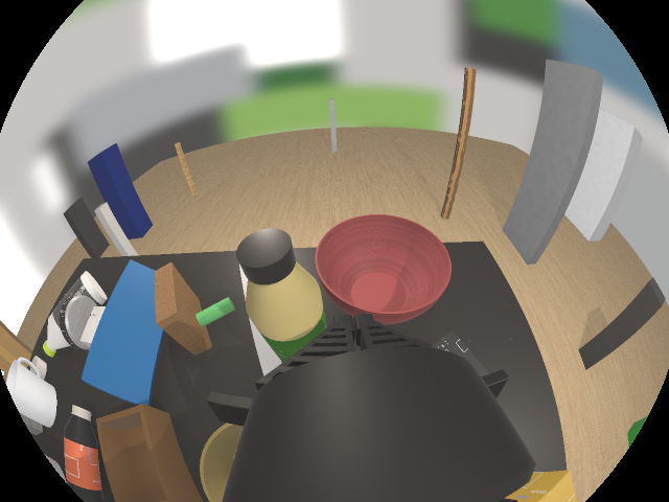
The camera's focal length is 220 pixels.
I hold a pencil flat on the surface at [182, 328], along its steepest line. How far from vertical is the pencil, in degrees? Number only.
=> 0
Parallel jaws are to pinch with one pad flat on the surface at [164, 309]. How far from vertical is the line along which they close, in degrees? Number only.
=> 0
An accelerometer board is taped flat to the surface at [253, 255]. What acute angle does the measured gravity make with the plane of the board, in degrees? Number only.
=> 90
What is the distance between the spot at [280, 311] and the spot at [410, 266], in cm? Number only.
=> 19
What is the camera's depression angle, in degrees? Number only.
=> 43
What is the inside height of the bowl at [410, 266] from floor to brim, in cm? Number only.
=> 6
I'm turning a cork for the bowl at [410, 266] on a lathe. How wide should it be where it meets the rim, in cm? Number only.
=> 13
